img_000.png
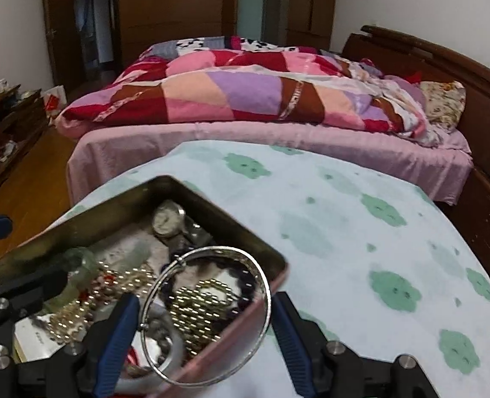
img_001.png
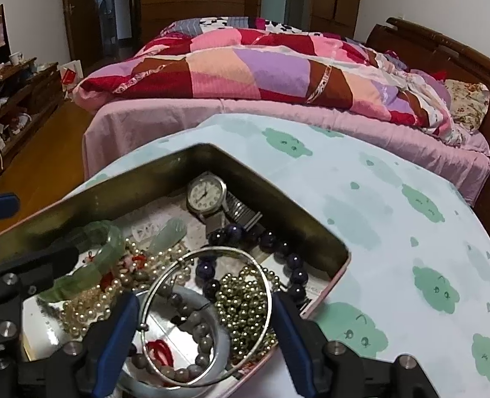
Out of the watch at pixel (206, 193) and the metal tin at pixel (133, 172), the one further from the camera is the watch.
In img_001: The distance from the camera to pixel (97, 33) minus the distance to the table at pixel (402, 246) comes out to 259.5 centimeters.
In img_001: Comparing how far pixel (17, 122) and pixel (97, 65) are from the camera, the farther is pixel (97, 65).
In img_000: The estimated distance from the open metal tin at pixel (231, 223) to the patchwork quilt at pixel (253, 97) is 72.9 centimeters.
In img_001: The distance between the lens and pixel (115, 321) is 8.2 centimeters.
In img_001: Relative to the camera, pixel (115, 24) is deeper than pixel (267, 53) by 256.2 centimeters.
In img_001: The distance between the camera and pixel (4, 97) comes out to 107.0 centimeters.
